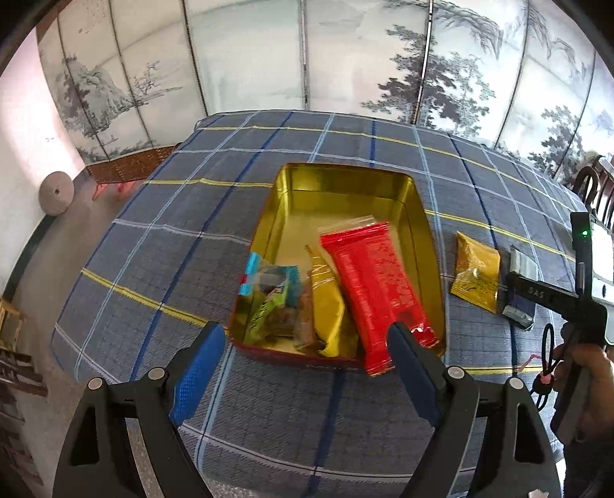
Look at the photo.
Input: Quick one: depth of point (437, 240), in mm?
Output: Along the camera's viewing axis, point (437, 240) is 280 mm out.
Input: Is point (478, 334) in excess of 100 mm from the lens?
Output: yes
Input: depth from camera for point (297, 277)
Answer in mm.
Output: In camera coordinates, point (297, 277) has a depth of 207 mm.
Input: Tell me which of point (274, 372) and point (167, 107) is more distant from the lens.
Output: Comparing point (167, 107) and point (274, 372), the more distant object is point (167, 107).
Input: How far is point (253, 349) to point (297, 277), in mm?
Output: The distance separating point (253, 349) and point (297, 277) is roughly 73 mm.
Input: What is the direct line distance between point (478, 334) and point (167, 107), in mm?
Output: The estimated distance from point (167, 107) to point (478, 334) is 1471 mm.
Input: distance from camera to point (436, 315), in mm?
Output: The range from the camera to point (436, 315) is 182 mm.
